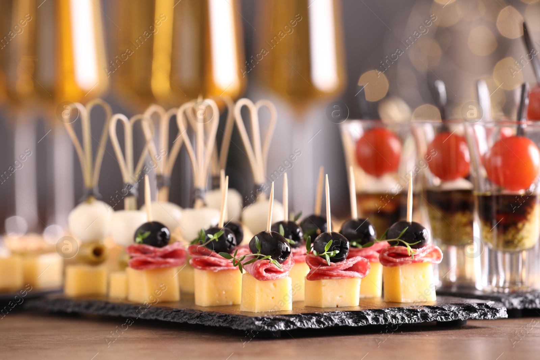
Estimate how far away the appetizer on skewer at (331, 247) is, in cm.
75.0
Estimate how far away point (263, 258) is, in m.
0.741
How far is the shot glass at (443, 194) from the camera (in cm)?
82.6
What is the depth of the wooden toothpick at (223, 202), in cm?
76.7
